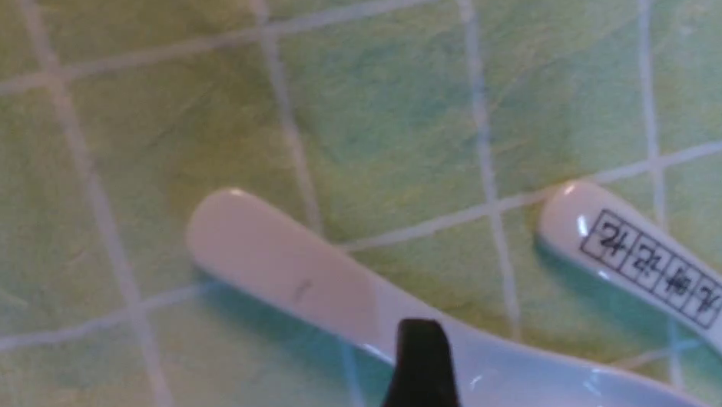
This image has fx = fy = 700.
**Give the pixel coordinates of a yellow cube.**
yellow cube not found

**Give a pixel on a marked handle, and its distance along the optical axis in inches.**
(652, 262), 6 inches

